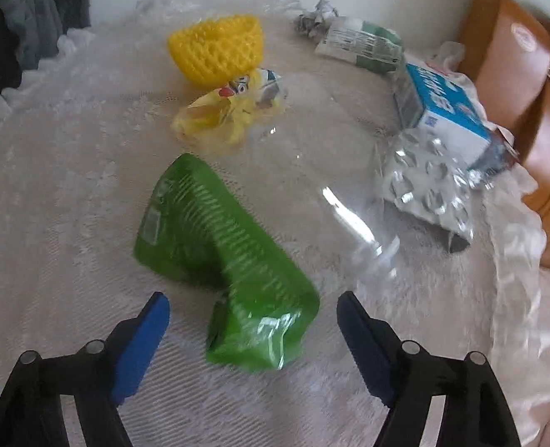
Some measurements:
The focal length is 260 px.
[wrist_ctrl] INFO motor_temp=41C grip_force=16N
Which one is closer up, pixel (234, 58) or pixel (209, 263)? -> pixel (209, 263)
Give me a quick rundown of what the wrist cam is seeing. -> A black two-finger gripper is over a pale, wrinkled fabric surface with a bent green item between its fingers. Farther back are yellow items, a clear plastic piece, a silver blister pack and a blue and white box. Something brown and smooth sits at the upper right edge.
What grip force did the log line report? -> 16 N
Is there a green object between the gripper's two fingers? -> Yes, a green item lies on the fabric between the fingers.
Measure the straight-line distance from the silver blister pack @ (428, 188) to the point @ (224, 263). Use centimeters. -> 12.5 centimetres
